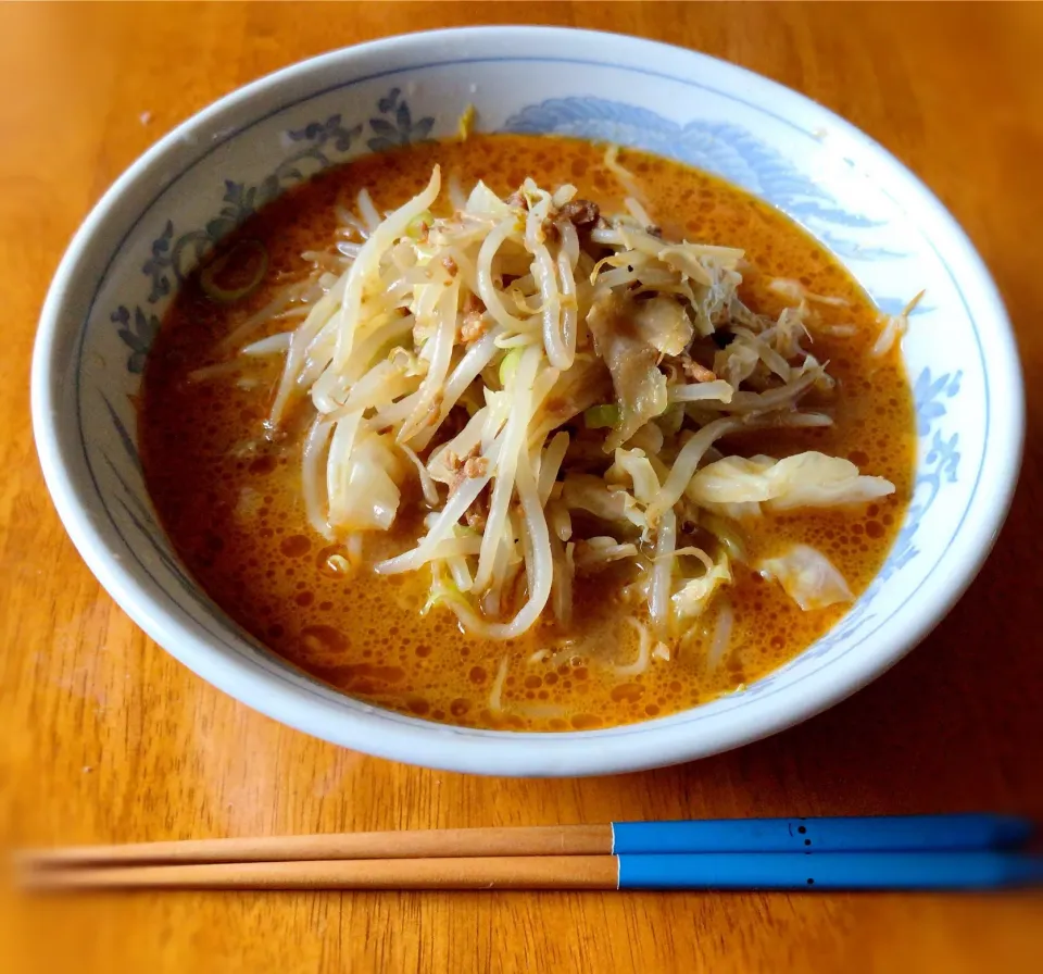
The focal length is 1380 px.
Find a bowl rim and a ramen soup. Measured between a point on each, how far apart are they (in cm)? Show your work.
Bowl rim: pixel (465, 740), depth ≈ 27.3 cm
Ramen soup: pixel (525, 434), depth ≈ 32.2 cm
Difference in the image plane ≈ 6.4 cm
Depth difference = 32.2 - 27.3 = 4.9 cm
Straight-line distance = sqrt(difference in the image plane^2 + depth difference^2) = sqrt(6.4^2 + 4.9^2) = 8.1 cm
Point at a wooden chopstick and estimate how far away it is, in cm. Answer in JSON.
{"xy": [574, 844], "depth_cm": 29.7}
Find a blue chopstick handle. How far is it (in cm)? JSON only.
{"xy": [824, 834], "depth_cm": 29.9}
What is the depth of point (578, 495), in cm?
33.5
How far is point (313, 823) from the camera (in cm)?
30.6
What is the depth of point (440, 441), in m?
0.342
